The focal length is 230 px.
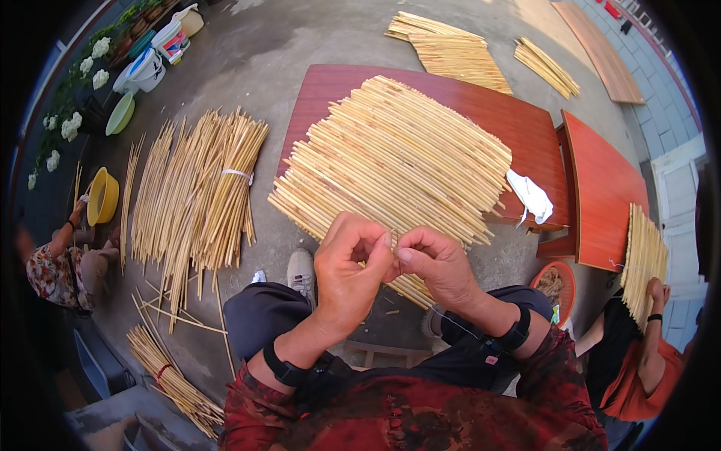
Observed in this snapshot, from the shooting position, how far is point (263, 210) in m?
0.753

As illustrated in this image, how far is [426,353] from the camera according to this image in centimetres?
63.5

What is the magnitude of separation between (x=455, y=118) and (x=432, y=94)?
0.130m

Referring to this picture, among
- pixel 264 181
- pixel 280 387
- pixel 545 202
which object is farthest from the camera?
pixel 264 181

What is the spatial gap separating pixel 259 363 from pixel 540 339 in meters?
0.372

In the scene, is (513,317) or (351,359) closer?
(513,317)

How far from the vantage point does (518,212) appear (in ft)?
1.717

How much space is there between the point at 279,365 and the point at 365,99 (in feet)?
2.024

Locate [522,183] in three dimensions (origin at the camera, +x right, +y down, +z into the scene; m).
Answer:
(0.457, -0.113, 0.532)

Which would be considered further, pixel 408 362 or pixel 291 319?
pixel 408 362

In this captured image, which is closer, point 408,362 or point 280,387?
point 280,387

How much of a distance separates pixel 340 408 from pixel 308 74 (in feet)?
2.653

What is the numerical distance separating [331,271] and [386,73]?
0.664 meters

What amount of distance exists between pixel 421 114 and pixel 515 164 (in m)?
0.326

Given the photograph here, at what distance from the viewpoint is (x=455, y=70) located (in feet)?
2.592

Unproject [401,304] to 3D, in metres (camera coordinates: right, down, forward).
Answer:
(0.126, 0.253, 0.690)

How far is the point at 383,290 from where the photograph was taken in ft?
2.290

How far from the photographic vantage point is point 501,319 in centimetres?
22.8

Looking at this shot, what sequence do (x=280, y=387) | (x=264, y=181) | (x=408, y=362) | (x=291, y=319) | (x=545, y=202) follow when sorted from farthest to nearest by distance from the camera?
(x=264, y=181)
(x=408, y=362)
(x=545, y=202)
(x=291, y=319)
(x=280, y=387)

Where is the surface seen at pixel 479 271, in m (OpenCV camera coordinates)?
(0.400, 0.163, 0.700)

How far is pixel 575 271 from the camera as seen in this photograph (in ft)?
2.208

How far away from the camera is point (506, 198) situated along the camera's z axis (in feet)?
1.701

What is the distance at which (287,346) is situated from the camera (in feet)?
0.733
